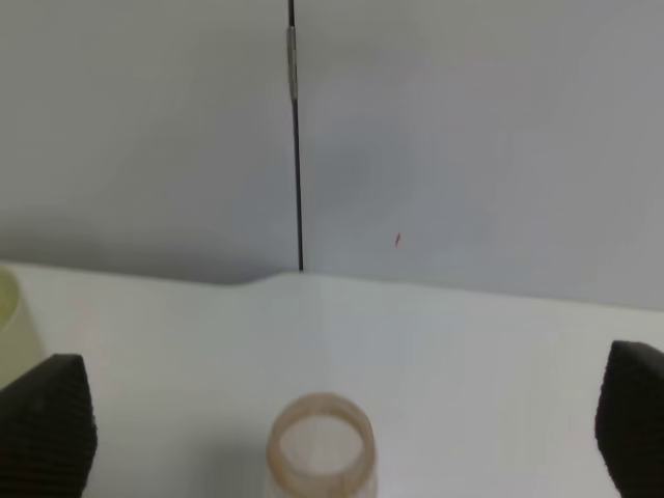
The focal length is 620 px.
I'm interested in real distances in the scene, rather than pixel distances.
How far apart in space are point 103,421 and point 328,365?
0.148 meters

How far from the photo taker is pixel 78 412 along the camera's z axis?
0.113 m

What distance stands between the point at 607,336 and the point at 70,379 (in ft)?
1.380

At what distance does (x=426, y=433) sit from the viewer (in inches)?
15.36

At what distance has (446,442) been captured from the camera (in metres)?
0.386

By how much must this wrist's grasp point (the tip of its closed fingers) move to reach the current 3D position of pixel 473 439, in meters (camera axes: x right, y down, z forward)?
(0.084, 0.084, 0.268)

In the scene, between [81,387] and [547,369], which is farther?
[547,369]

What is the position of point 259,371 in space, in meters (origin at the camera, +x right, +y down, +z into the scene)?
(-0.047, 0.081, 0.424)

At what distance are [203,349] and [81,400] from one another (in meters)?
0.329

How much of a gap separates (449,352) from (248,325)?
145 millimetres

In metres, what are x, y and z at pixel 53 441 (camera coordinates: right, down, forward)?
(-0.045, 0.031, 0.104)

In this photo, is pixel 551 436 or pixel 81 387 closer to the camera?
pixel 81 387

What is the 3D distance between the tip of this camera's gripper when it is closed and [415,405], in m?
0.298

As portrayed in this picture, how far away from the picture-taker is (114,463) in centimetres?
37.4

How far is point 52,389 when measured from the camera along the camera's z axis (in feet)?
0.338

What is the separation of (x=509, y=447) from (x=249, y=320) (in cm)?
19.7

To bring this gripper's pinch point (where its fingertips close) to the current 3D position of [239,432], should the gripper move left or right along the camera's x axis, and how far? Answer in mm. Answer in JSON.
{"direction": "left", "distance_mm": 61}

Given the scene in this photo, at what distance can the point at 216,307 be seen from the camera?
0.467 m

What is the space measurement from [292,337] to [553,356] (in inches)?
7.19

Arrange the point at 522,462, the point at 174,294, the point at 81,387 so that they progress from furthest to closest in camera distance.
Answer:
1. the point at 174,294
2. the point at 522,462
3. the point at 81,387

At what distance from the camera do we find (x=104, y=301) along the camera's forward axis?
1.550 ft

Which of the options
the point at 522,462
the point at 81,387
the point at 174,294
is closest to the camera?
the point at 81,387

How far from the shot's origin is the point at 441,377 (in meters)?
0.422

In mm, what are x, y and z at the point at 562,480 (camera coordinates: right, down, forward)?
(136, 133, 369)

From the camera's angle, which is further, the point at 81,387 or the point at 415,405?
the point at 415,405

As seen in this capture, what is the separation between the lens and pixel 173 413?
0.399 metres
